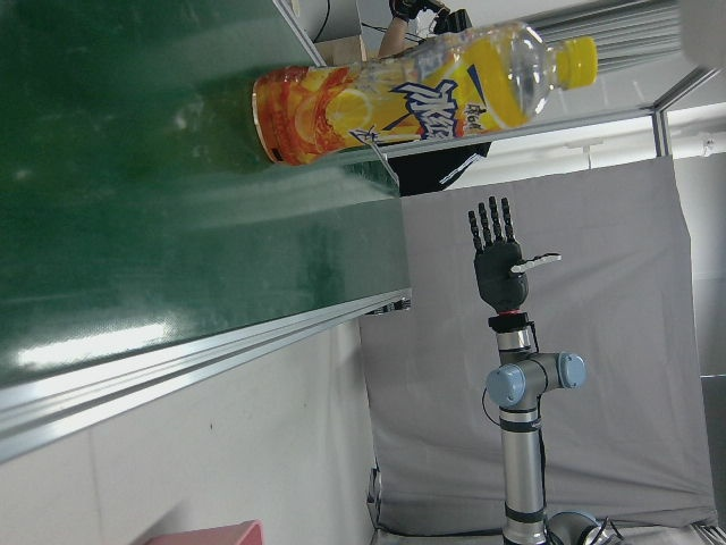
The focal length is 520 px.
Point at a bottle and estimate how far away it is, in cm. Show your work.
Pixel: (470, 82)
Edges: (417, 46), (436, 137)
Span in pixels = √((436 − 417)² + (137 − 46)²) = 93 px
True span ≈ 5.8 cm
Depth = focal length × true span / span in pixels = 520 × 5.8 / 93 = 32.4 cm
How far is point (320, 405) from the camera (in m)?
1.09
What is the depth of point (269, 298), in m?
0.33
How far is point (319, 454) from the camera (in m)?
1.04
